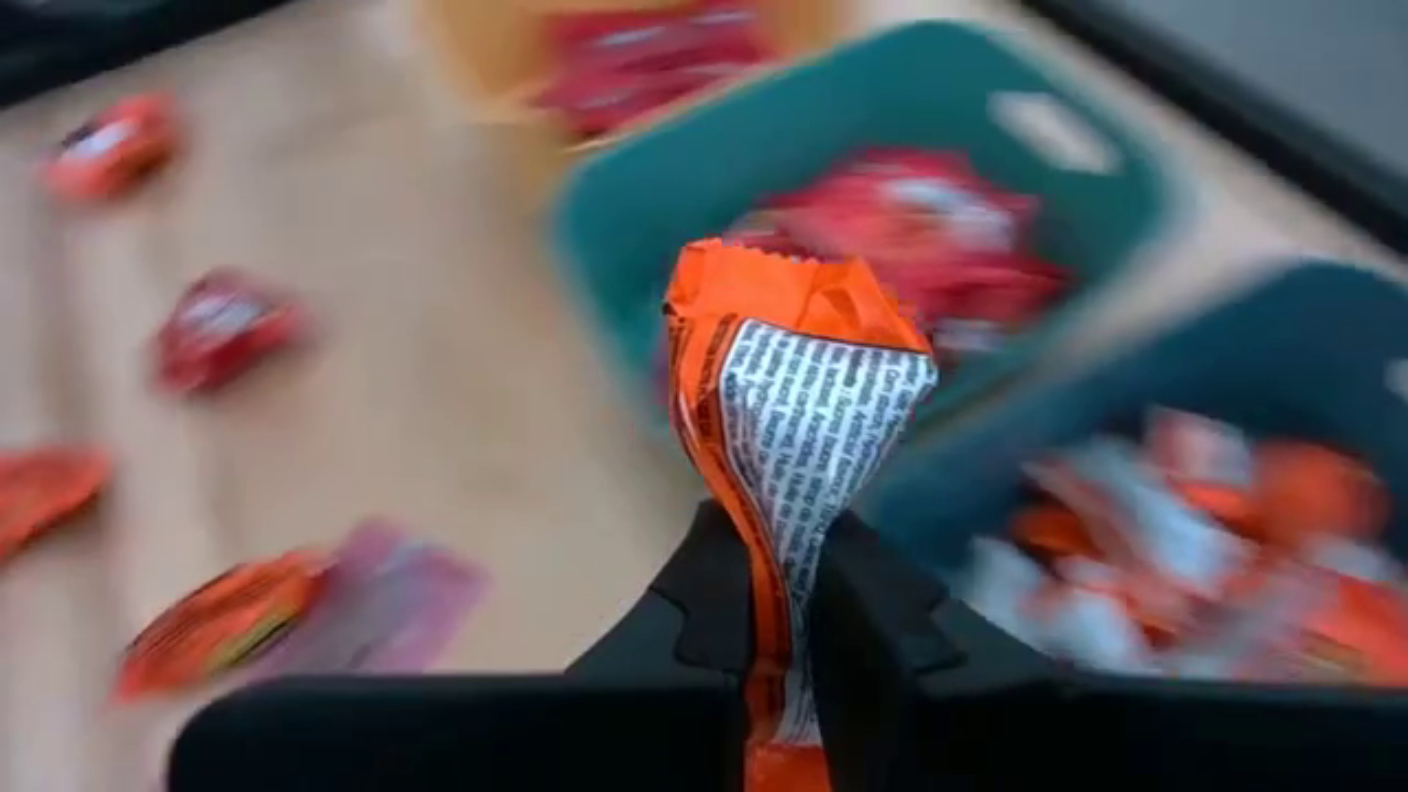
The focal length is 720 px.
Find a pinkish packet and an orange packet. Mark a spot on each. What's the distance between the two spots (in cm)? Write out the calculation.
Pinkish packet: at (403, 592), depth ≈ 27.3 cm
Orange packet: at (232, 617), depth ≈ 25.5 cm
Gap in the image plane ≈ 5.5 cm
Depth gap = 27.3 − 25.5 = 1.8 cm
Straight-line distance = √(gap in the image plane² + depth gap²) = √(5.5² + 1.8²) = 5.8 cm
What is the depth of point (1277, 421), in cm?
25.6
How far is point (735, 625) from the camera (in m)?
0.067
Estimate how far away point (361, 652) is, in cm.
26.2
